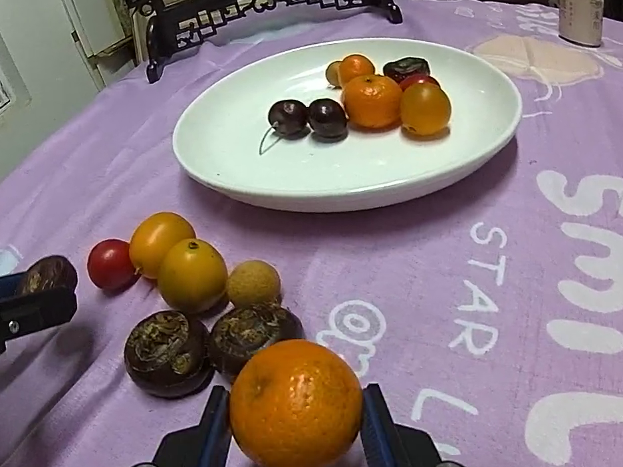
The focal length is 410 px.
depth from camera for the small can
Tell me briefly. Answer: The scene depth at the small can is 33.6 cm.
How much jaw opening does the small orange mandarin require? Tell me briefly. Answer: The small orange mandarin is approximately 3.7 cm in width.
